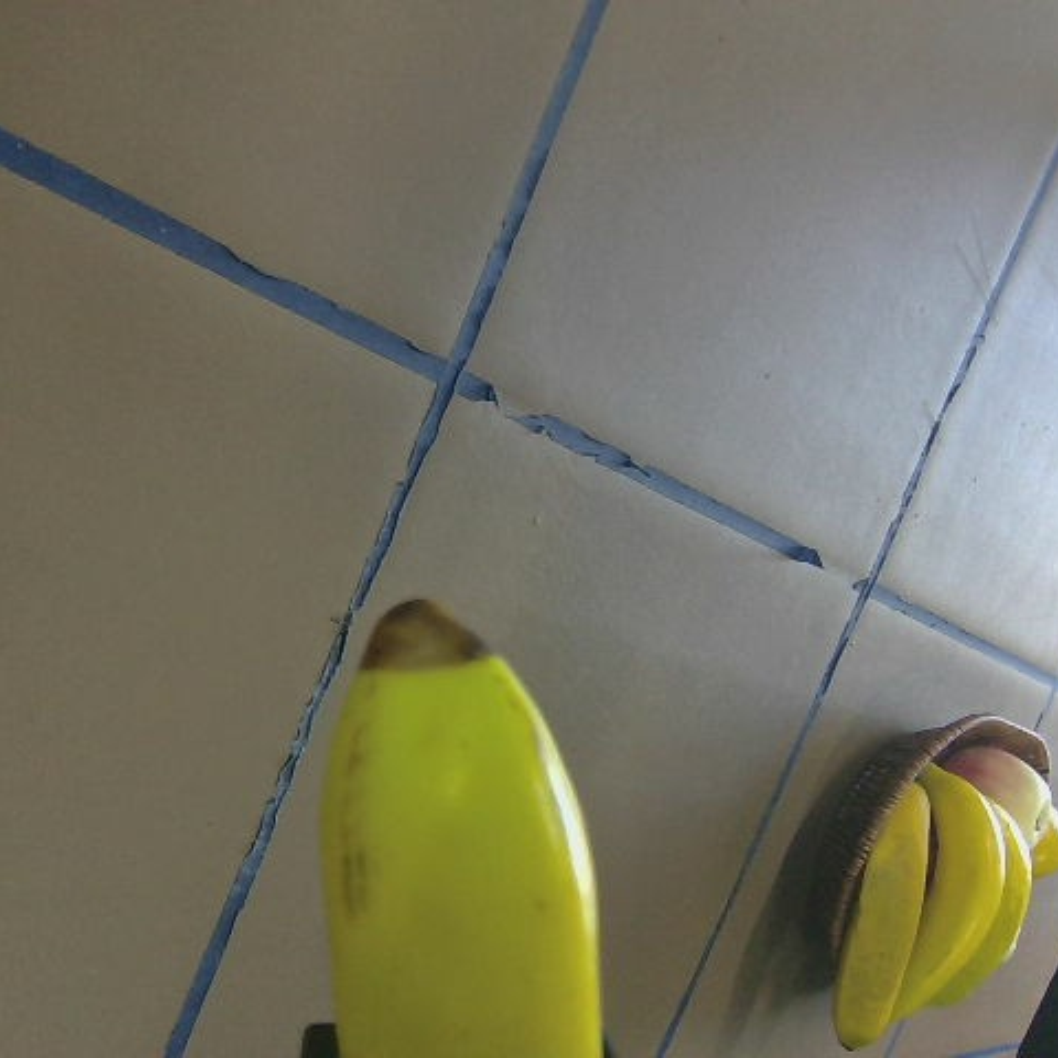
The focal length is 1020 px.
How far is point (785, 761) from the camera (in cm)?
66.9
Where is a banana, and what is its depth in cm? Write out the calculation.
Location: (455, 847)
Edge pixels: (323, 837), (583, 826)
Size in the image = sqrt((583 - 323)**2 + (837 - 826)**2) = 260 px
True size ~ 3.5 cm
Depth = focal length * true size / size in the image = 1020 * 3.5 / 260 = 13.7 cm
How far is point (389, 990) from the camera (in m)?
0.13
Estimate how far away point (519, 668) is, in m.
0.49
